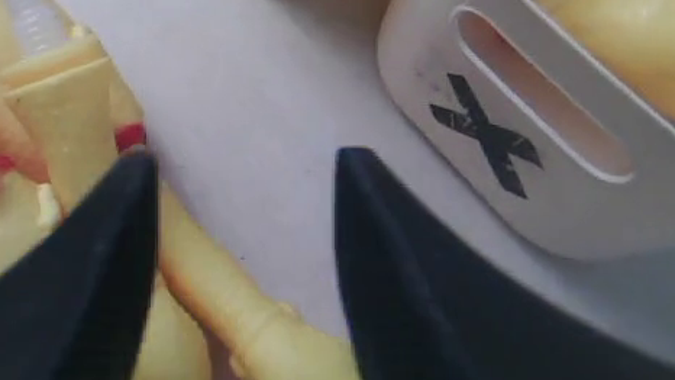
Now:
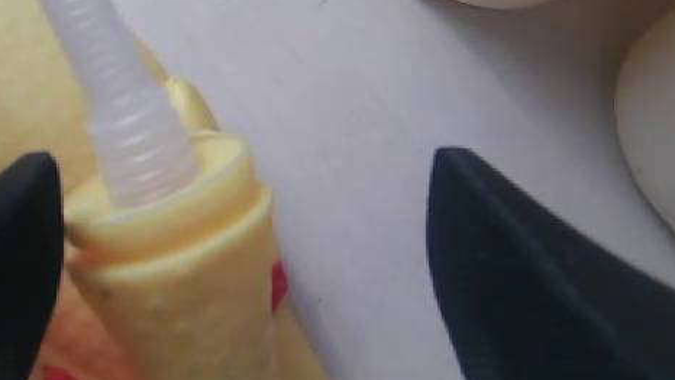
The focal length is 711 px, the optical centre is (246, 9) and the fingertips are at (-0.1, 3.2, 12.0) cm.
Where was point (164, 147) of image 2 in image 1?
[48, 32]
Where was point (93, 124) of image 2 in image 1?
[13, 22]
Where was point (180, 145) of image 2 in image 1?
[60, 33]
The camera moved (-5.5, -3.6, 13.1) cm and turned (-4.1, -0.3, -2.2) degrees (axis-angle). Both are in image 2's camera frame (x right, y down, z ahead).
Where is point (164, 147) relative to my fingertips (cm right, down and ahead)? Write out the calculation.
Match in image 1: (48, 32)
Lens distortion: small
Without the rotation = (48, 32) rotated by (4.1, 0.3, 2.2) degrees = (52, -26)
Disparity in y = -26 - 147 = -173 px
Pixels from centre = -26 - 9 = -35 px
Depth = (focal length * move down - pixels from centre * move ahead) / disparity = (711 * (-3.6) - (-35) * 13.1) / (-173) = (-2559.6 - (-458.5)) / (-173) = -2101.1 / (-173) = 12.1 cm
Right of the camera = (x - centre x) * depth / focal length = (164 - 246) * 12.1 / 711 = -1.4 cm
Down from the camera = (y - centre y) * depth / focal length = (147 - 9) * 12.1 / 711 = 2.3 cm
Offset = (right, down, depth) - fingertips = (-1.4, 2.3, 12.1) - (-0.1, 3.2, 12.0) = (-1.3, -0.9, 0.1) cm
Between the fingers? yes
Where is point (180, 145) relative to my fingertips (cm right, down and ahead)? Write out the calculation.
Match in image 1: (60, 33)
Lens distortion: small
Without the rotation = (60, 33) rotated by (4.1, 0.3, 2.2) degrees = (64, -25)
Disparity in y = -25 - 145 = -170 px
Pixels from centre = -25 - 9 = -34 px
Depth = (focal length * move down - pixels from centre * move ahead) / disparity = (711 * (-3.6) - (-34) * 13.1) / (-170) = (-2559.6 - (-445.4)) / (-170) = -2114.2 / (-170) = 12.4 cm
Right of the camera = (x - centre x) * depth / focal length = (180 - 246) * 12.4 / 711 = -1.2 cm
Down from the camera = (y - centre y) * depth / focal length = (145 - 9) * 12.4 / 711 = 2.4 cm
Offset = (right, down, depth) - fingertips = (-1.2, 2.4, 12.4) - (-0.1, 3.2, 12.0) = (-1.1, -0.8, 0.4) cm
Between the fingers? maybe
